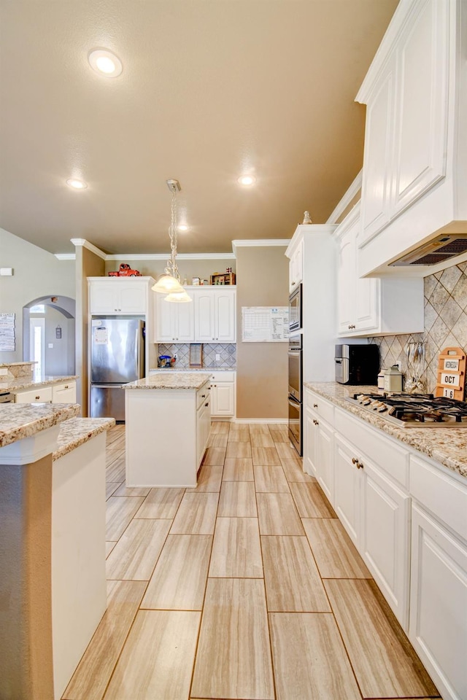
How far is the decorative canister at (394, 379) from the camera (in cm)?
202.7
